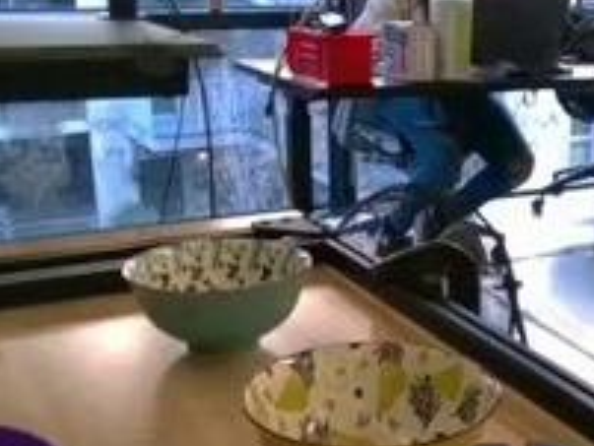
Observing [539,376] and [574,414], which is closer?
[574,414]

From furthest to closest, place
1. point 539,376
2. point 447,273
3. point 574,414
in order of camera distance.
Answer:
point 447,273
point 539,376
point 574,414

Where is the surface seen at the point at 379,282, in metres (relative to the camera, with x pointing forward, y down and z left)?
(0.739, 0.046, -0.065)

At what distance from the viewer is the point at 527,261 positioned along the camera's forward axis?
3.55 metres

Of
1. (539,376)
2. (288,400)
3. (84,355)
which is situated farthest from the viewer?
(84,355)

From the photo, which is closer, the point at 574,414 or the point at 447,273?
the point at 574,414

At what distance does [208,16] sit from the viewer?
3.62 meters

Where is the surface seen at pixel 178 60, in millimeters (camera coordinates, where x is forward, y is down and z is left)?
(1232, -194, 138)

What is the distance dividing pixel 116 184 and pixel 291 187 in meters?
0.90

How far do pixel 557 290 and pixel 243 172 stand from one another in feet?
3.94

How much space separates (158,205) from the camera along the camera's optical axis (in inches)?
141.01

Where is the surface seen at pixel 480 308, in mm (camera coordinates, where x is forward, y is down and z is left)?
(718, 65, -140)

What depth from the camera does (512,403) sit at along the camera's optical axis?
21.61 inches

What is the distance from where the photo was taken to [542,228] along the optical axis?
12.615 feet

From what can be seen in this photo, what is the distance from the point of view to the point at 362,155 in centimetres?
360.5

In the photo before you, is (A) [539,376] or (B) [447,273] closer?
(A) [539,376]

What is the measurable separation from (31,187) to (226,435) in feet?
10.03

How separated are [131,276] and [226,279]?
78 mm

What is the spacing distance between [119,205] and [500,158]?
1367 mm

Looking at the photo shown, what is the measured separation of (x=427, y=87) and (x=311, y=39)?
319mm

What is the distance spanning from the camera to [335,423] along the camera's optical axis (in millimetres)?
489

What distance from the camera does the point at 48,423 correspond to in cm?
55.2

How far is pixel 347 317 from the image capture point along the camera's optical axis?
0.70 meters
